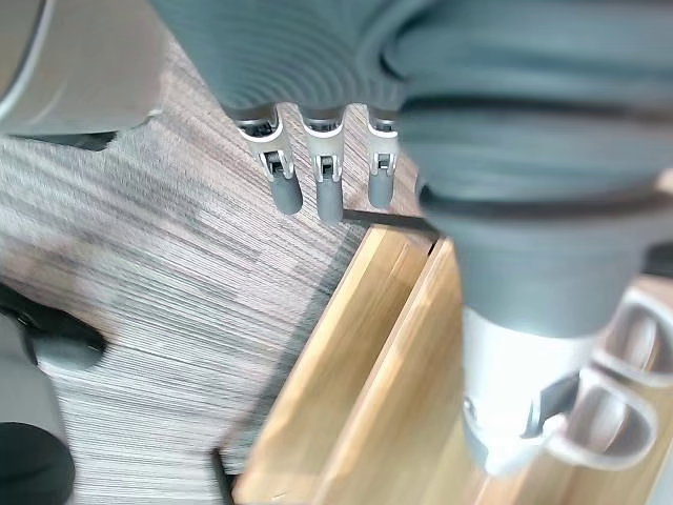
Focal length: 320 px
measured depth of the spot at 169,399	53.9 centimetres.
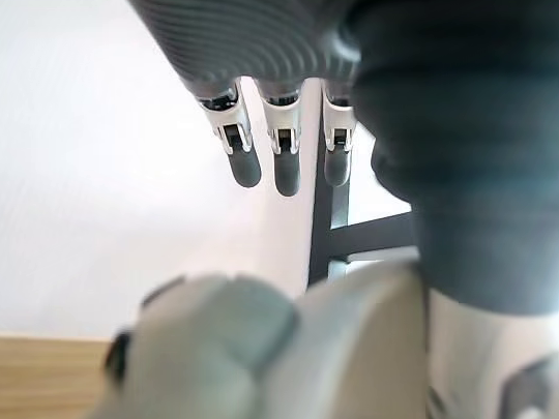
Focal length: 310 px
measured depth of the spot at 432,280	6.8 centimetres.
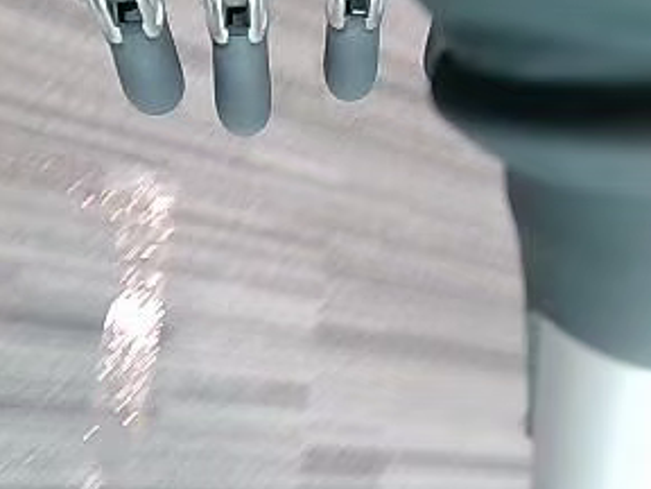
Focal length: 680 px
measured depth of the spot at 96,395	58.2 centimetres.
